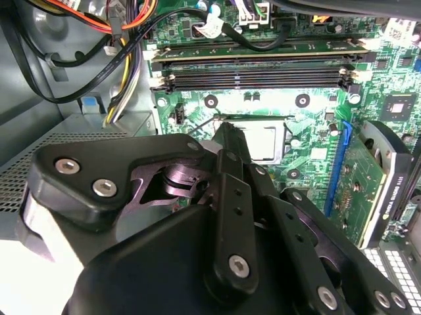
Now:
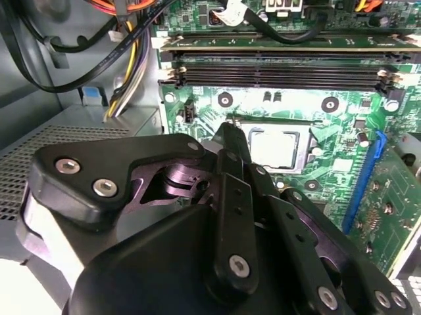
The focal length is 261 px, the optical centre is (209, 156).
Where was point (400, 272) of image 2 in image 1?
[370, 241]
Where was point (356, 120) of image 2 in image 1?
[326, 113]
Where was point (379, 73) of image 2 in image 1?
[340, 72]
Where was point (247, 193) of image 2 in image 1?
on the gripper
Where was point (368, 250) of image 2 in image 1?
[344, 226]
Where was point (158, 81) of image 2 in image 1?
[151, 88]
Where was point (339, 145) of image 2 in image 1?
[314, 136]
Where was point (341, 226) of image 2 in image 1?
[323, 210]
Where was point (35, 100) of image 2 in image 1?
[38, 112]
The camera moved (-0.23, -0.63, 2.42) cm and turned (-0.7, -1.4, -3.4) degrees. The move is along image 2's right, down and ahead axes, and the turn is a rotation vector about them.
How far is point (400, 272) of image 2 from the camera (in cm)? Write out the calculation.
In image 1: (370, 241)
Lens distortion: small
With the camera's turn undone = (370, 241) rotated by (0.7, 1.4, 3.4) degrees = (373, 248)
Parallax in x = 373 - 400 = -27 px
Pixels from centre = 373 - 209 = 164 px
Depth = (focal length * move right - pixels from centre * move ahead) / parallax = (261 * (-0.23) - 164 * 2.42) / (-27) = (-60.03 - 396.88) / (-27) = -456.91 / (-27) = 16.9 cm
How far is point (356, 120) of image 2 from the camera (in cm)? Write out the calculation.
In image 1: (326, 113)
Lens distortion: small
With the camera's turn undone = (326, 113) rotated by (0.7, 1.4, 3.4) degrees = (336, 117)
Parallax in x = 336 - 356 = -20 px
Pixels from centre = 336 - 209 = 127 px
Depth = (focal length * move right - pixels from centre * move ahead) / parallax = (261 * (-0.23) - 127 * 2.42) / (-20) = (-60.03 - 307.34) / (-20) = -367.37 / (-20) = 18.4 cm
